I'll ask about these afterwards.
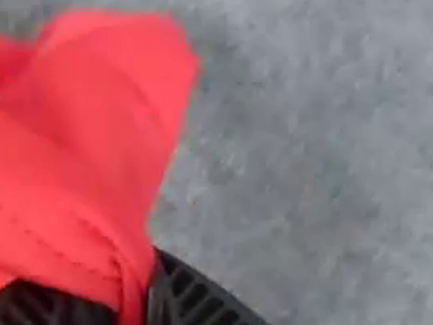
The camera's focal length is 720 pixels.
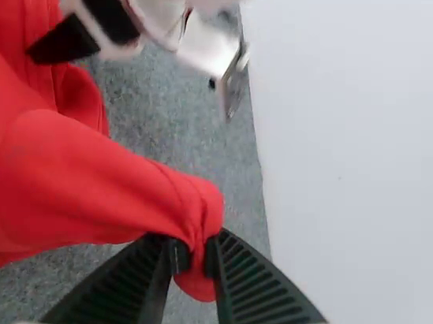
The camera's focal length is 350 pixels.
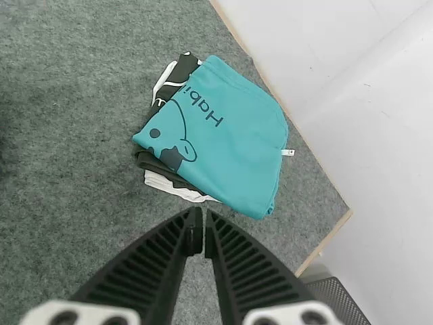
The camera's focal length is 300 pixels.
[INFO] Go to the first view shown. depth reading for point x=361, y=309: 12.8 in.
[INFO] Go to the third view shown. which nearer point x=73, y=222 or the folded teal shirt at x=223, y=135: Point x=73, y=222.
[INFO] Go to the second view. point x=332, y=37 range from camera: 19.7 in.
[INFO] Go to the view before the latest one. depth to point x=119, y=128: 14.2 in.
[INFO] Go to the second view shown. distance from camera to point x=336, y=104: 20.4 in.
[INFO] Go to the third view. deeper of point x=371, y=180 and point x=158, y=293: Point x=371, y=180.
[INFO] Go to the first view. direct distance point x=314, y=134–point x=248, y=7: 2.4 in.
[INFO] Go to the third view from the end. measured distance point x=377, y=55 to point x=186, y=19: 3.7 in.
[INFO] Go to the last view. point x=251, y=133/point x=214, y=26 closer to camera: Point x=251, y=133.
